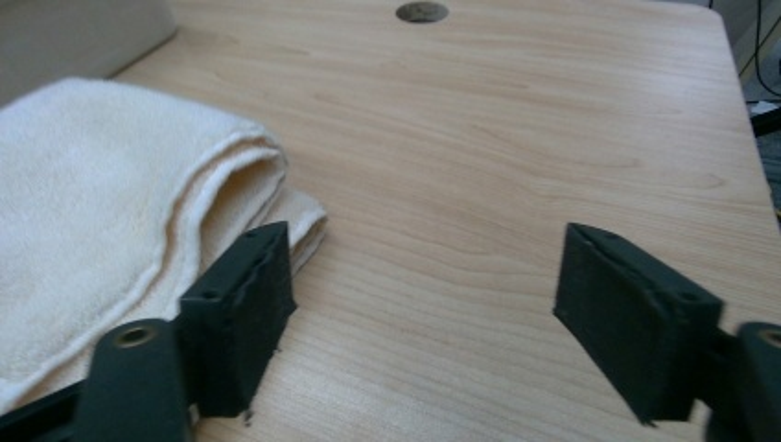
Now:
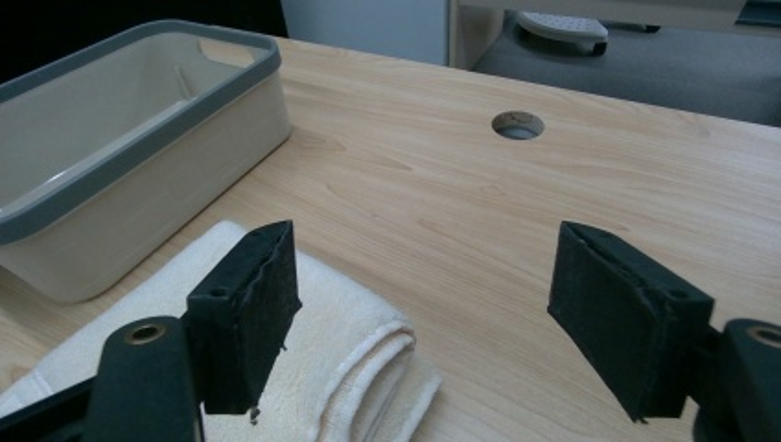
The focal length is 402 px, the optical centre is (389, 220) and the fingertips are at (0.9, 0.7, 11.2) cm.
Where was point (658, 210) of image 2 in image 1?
[558, 70]
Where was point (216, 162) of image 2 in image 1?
[77, 45]
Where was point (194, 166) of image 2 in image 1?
[44, 42]
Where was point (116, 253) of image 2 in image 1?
out of view
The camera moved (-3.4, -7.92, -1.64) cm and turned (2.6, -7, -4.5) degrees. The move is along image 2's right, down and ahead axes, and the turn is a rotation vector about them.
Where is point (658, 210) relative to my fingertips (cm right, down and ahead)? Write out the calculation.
Match in image 1: (558, 70)
Lens distortion: small
Without the rotation = (558, 70) rotated by (-2.6, 7, 4.5) degrees = (627, 98)
Disparity in y = 98 - 210 = -112 px
Pixels from centre = 98 - 220 = -122 px
Depth = (focal length * move down - pixels from centre * move ahead) / disparity = (402 * (-7.92) - (-122) * (-1.64)) / (-112) = (-3183.84 - 200.08) / (-112) = -3383.92 / (-112) = 30.2 cm
Right of the camera ~ 20.4 cm
Down from the camera ~ -0.7 cm
Offset = (right, down, depth) - fingertips = (20.4, -0.7, 30.2) - (0.9, 0.7, 11.2) = (19.5, -1.4, 19.0) cm
Would closing now pinch that exact spot? no
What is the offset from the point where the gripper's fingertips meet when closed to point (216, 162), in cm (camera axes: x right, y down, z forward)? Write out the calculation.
Match in image 1: (77, 45)
Lens distortion: small
Without the rotation = (77, 45) rotated by (-2.6, 7, 4.5) degrees = (166, 59)
Disparity in y = 59 - 162 = -103 px
Pixels from centre = 59 - 220 = -161 px
Depth = (focal length * move down - pixels from centre * move ahead) / disparity = (402 * (-7.92) - (-161) * (-1.64)) / (-103) = (-3183.84 - 264.04) / (-103) = -3447.88 / (-103) = 33.5 cm
Right of the camera = (x - centre x) * depth / focal length = (216 - 389) * 33.5 / 402 = -14.4 cm
Down from the camera = (y - centre y) * depth / focal length = (162 - 220) * 33.5 / 402 = -4.8 cm
Offset = (right, down, depth) - fingertips = (-14.4, -4.8, 33.5) - (0.9, 0.7, 11.2) = (-15.3, -5.5, 22.3) cm
Would closing now pinch that exact spot? no
